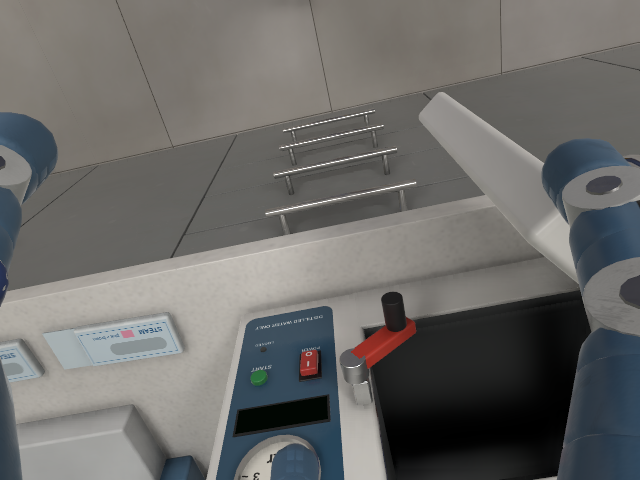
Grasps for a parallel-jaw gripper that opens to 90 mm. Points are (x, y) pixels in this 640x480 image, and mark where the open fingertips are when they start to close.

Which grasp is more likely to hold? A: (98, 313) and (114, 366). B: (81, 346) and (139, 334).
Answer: A

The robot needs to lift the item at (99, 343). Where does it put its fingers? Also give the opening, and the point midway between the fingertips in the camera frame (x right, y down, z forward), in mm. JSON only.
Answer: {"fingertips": [[100, 314], [127, 364]], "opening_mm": 82, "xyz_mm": [-255, 124, 546]}

